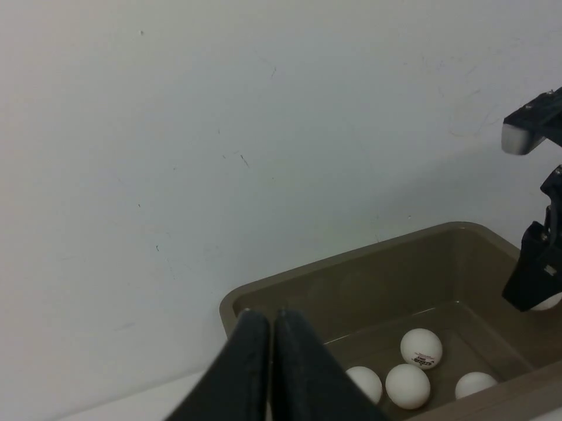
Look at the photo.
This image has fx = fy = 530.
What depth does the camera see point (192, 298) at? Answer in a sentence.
Seen from the camera, point (192, 298) lies at a depth of 542 millimetres.
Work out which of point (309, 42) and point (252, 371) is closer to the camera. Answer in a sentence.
Of point (309, 42) and point (252, 371), the camera is closer to point (252, 371).
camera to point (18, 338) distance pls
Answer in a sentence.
The distance from the camera to point (18, 338) is 497 millimetres.
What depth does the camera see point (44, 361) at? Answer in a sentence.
Along the camera's viewing axis, point (44, 361) is 517 millimetres out.
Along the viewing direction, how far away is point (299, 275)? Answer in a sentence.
In this image, the depth of point (299, 275) is roughly 539 millimetres.
